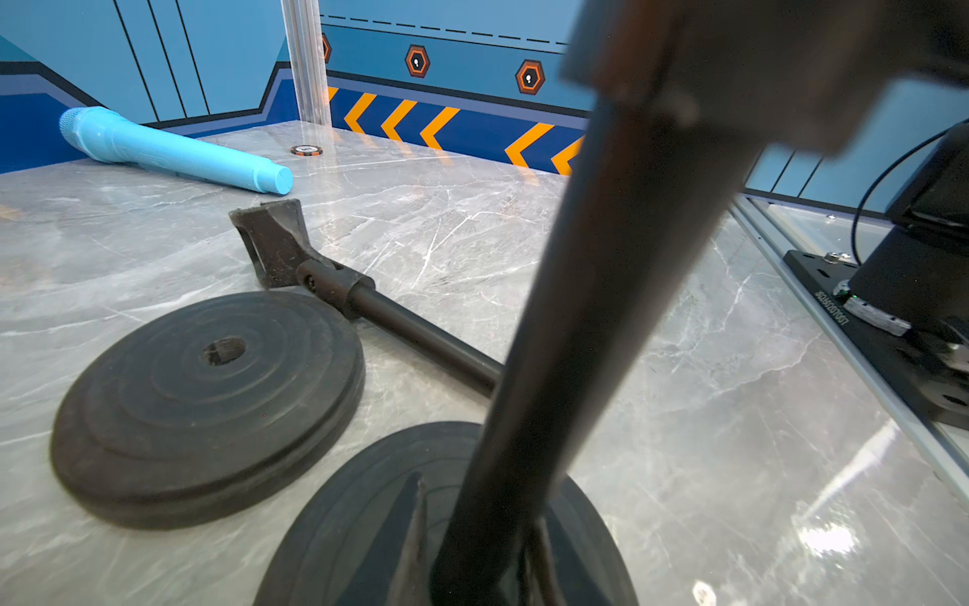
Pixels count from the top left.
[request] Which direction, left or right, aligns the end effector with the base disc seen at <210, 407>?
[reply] Left.
